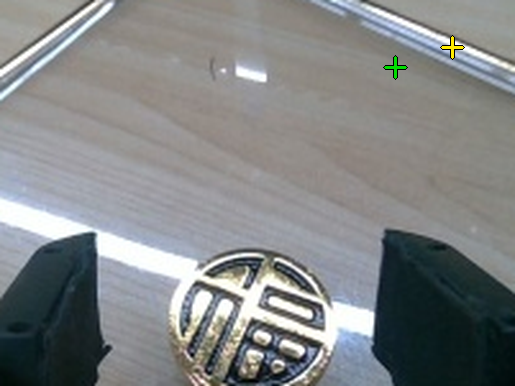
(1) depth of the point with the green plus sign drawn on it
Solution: 19 centimetres.
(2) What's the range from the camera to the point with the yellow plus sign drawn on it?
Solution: 20 centimetres.
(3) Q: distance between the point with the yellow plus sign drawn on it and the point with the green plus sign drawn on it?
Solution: 2 centimetres.
